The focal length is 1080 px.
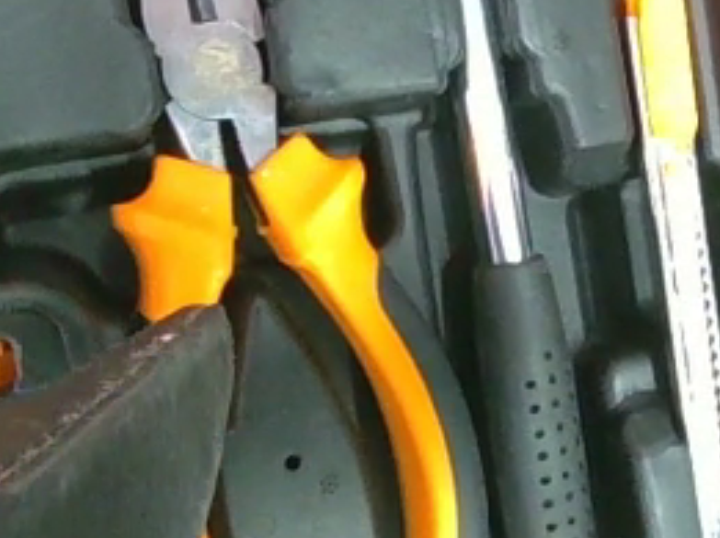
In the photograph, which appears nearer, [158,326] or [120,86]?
[158,326]

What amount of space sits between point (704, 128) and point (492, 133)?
0.134 ft

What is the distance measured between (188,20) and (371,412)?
7.0cm

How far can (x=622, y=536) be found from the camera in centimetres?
20.3

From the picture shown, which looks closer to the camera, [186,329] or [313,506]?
[186,329]

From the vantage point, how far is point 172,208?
168 millimetres

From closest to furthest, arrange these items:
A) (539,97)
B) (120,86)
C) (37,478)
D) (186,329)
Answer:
(37,478) → (186,329) → (120,86) → (539,97)

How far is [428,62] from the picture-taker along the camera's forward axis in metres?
0.178

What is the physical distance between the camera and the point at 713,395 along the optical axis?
0.199 m

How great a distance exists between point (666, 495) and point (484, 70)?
3.34 inches

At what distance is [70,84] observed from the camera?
16.2cm

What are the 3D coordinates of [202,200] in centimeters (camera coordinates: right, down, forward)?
(-2.4, -1.1, 16.9)

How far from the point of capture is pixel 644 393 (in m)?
0.201

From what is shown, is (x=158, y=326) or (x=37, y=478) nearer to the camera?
(x=37, y=478)

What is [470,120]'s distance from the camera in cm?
18.7

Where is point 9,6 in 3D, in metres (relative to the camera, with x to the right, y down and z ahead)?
(-0.049, -0.037, 0.158)

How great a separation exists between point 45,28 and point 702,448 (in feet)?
0.442

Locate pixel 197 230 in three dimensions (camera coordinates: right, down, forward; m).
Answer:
(-0.024, -0.006, 0.168)

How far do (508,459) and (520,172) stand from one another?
0.168ft

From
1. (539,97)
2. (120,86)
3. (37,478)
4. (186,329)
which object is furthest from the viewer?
(539,97)

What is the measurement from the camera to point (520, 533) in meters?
0.194

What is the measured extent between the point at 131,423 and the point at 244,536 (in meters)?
0.068

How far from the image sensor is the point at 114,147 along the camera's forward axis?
0.545 feet
